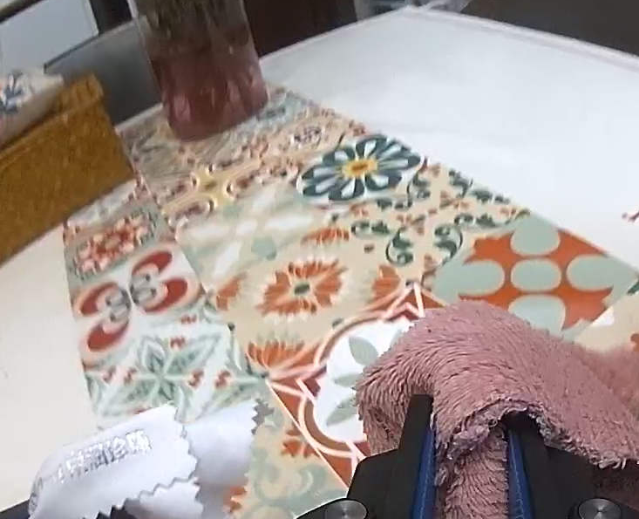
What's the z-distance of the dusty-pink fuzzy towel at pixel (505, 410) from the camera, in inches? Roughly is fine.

4 in

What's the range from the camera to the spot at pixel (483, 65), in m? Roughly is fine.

0.53 m

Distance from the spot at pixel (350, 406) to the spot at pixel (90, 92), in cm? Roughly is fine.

45 cm

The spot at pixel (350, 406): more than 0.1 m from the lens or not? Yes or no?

yes

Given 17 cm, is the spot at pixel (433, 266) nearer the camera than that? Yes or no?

no

